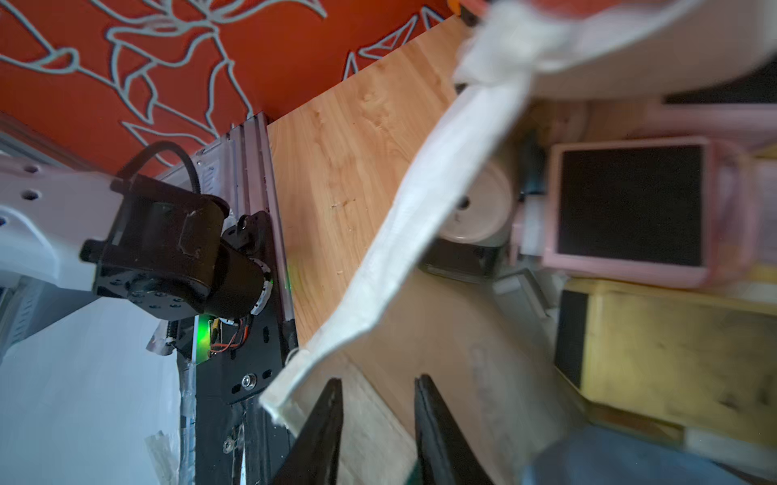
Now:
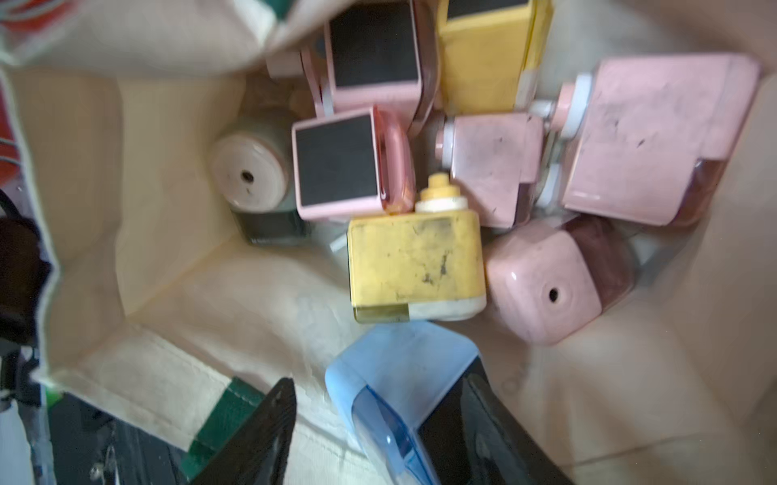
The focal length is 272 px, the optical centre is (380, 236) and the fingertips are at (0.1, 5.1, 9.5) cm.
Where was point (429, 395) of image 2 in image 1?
out of view
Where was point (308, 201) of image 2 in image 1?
[567, 249]
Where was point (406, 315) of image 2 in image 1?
[677, 442]
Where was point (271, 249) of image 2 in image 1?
[443, 281]
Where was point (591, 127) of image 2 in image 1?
out of view
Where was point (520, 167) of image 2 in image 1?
out of view
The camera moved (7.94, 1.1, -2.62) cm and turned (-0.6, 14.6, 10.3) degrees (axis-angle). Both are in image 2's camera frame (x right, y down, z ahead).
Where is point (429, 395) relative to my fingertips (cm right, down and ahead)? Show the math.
In image 1: out of view, so can't triangulate
Estimated depth ≈ 12.6 cm
Right of the camera ≈ 2.3 cm
Down from the camera ≈ 6.9 cm
From the fingertips = (right, down, depth) - fingertips = (2.3, 6.9, 12.6) - (0.1, 5.1, 9.5) = (2.2, 1.8, 3.1) cm
If I closed now, would that point be between the fingertips? no
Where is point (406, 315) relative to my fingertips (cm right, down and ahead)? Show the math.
In image 1: (677, 442)
Lens distortion: small
Without the rotation = (677, 442) rotated by (0.6, -14.6, -10.3) degrees = (578, 357)
Shift in x = 578 - 406 = 172 px
Pixels from centre = 578 - 380 = 198 px
Depth = (focal length * move right - pixels from centre * move ahead) / shift = (272 * 7.94 - 198 * (-2.62)) / 172 = (2159.68 - (-518.76)) / 172 = 2678.44 / 172 = 15.6 cm
Right of the camera ≈ 1.5 cm
Down from the camera ≈ 4.2 cm
From the fingertips = (right, down, depth) - fingertips = (1.5, 4.2, 15.6) - (0.1, 5.1, 9.5) = (1.4, -0.9, 6.1) cm
If I closed now, would that point be between the fingertips? no
